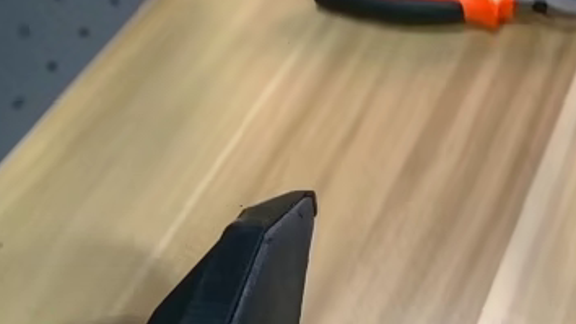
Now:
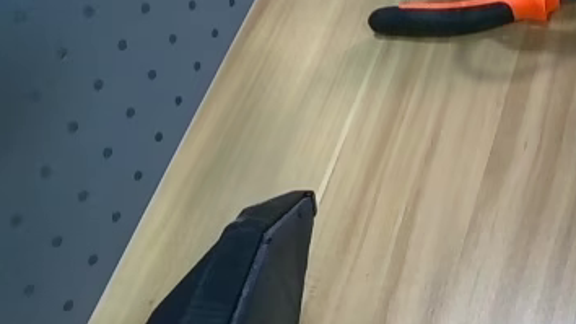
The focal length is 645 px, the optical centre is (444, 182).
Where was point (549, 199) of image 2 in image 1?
[464, 208]
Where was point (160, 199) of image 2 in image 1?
[39, 134]
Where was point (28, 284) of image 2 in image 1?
out of view
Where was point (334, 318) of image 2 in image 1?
hidden
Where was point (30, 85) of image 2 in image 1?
out of view
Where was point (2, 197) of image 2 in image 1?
out of view
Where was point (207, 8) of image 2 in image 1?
out of view
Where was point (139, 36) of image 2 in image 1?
out of view
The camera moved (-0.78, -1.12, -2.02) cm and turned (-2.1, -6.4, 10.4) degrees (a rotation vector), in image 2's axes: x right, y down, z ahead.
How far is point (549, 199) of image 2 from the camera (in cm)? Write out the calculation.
Same point in image 1: (464, 208)
Lens distortion: small
Without the rotation = (464, 208) rotated by (2.1, 6.4, -10.4) degrees = (539, 174)
Shift in y = 174 - 199 = -25 px
Pixels from centre = 174 - 182 = -8 px
Depth = (focal length * move down - pixels from centre * move ahead) / shift = (645 * (-1.12) - (-8) * (-2.02)) / (-25) = (-722.4 - 16.16) / (-25) = -738.56 / (-25) = 29.5 cm
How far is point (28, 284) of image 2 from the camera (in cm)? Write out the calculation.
Same point in image 1: out of view, so can't triangulate
Depth by eye: about 28.9 cm
